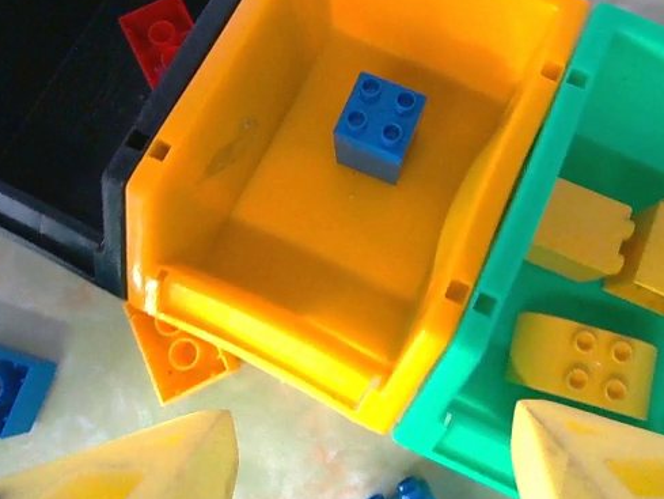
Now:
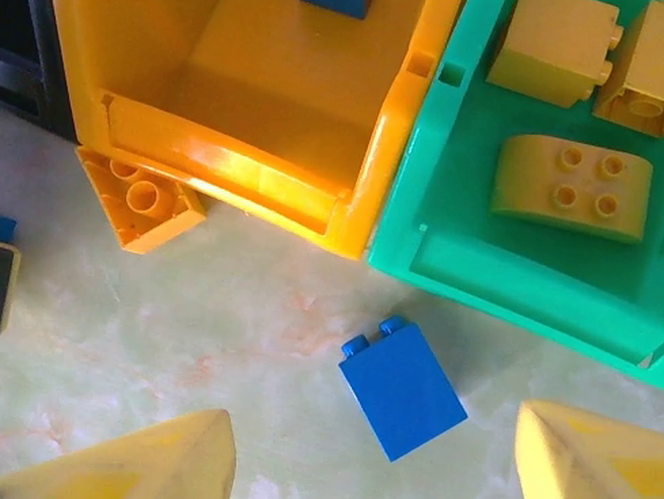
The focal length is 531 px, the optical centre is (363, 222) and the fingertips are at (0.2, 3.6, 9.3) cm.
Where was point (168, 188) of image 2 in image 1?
[208, 347]
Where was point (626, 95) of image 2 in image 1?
[636, 287]
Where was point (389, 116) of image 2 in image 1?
[425, 333]
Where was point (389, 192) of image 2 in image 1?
[419, 392]
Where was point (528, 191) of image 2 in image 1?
[544, 371]
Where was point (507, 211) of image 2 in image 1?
[522, 385]
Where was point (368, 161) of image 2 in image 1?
[403, 362]
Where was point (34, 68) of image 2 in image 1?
[95, 235]
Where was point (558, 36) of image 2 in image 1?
[577, 231]
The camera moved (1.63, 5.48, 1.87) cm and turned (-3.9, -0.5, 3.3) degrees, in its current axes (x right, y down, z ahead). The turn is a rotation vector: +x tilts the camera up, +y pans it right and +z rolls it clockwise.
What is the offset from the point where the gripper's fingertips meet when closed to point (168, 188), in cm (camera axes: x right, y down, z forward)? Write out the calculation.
Same point in image 1: (208, 347)
Lens distortion: small
Without the rotation = (208, 347) rotated by (3.9, 0.5, -3.3) degrees = (221, 318)
Disparity in y = 318 - 188 = 130 px
Pixels from centre = 318 - 222 = 96 px
Depth = (focal length * move down - pixels from centre * move ahead) / disparity = (531 * 5.48 - 96 * 1.87) / 130 = (2909.88 - 179.52) / 130 = 2730.36 / 130 = 21.0 cm
Right of the camera = (x - centre x) * depth / focal length = (168 - 363) * 21.0 / 531 = -7.7 cm
Down from the camera = (y - centre y) * depth / focal length = (188 - 222) * 21.0 / 531 = -1.3 cm
From the fingertips = (right, down, depth) - fingertips = (-7.7, -1.3, 21.0) - (0.2, 3.6, 9.3) = (-7.9, -4.9, 11.7) cm
Between the fingers? no
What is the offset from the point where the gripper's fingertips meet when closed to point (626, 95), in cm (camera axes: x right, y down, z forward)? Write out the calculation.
Same point in image 1: (636, 287)
Lens distortion: small
Without the rotation = (636, 287) rotated by (3.9, 0.5, -3.3) degrees = (643, 235)
Disparity in y = 235 - 95 = 140 px
Pixels from centre = 235 - 222 = 13 px
Depth = (focal length * move down - pixels from centre * move ahead) / disparity = (531 * 5.48 - 13 * 1.87) / 140 = (2909.88 - 24.31) / 140 = 2885.57 / 140 = 20.6 cm
Right of the camera = (x - centre x) * depth / focal length = (626 - 363) * 20.6 / 531 = 10.2 cm
Down from the camera = (y - centre y) * depth / focal length = (95 - 222) * 20.6 / 531 = -4.9 cm
From the fingertips = (right, down, depth) - fingertips = (10.2, -4.9, 20.6) - (0.2, 3.6, 9.3) = (10.0, -8.5, 11.3) cm
Between the fingers? no
